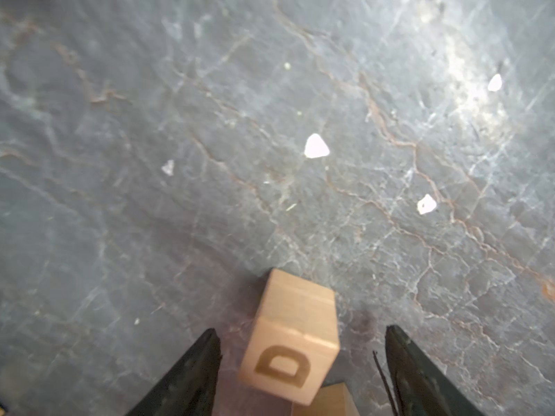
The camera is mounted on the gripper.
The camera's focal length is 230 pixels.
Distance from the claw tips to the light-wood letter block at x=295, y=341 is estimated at 1.6 centimetres.
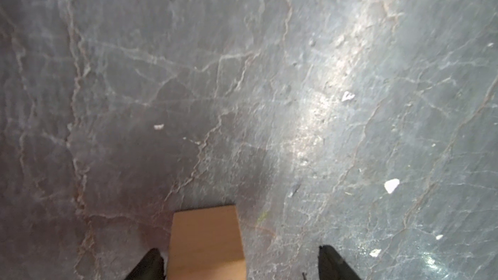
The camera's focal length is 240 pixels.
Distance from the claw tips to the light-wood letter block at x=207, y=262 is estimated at 1.4 centimetres.
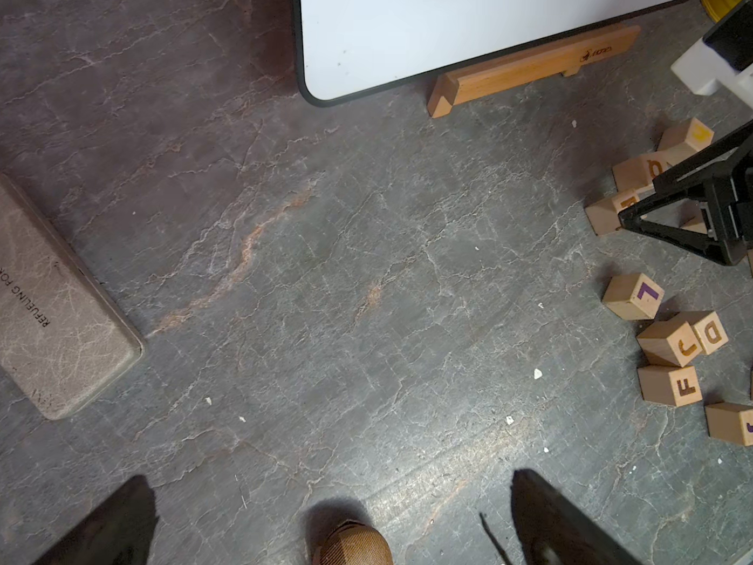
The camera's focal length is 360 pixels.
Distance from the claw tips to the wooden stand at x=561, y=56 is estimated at 36.5 centimetres.
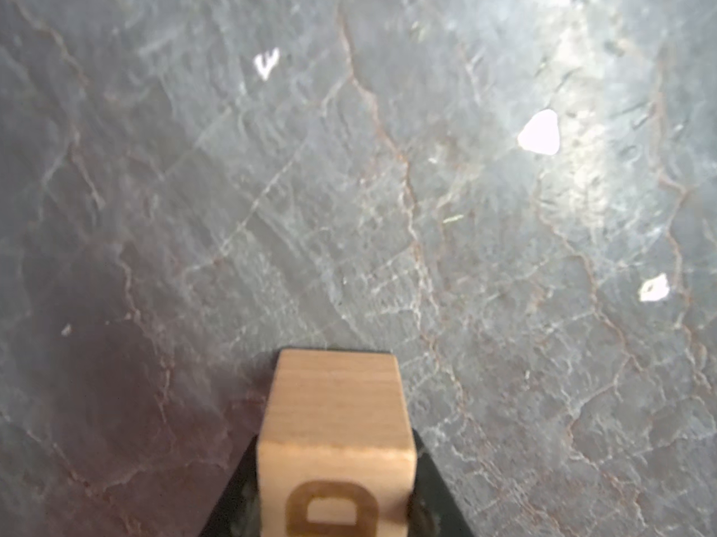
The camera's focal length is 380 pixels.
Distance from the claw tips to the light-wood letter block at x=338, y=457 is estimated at 3.0 centimetres.
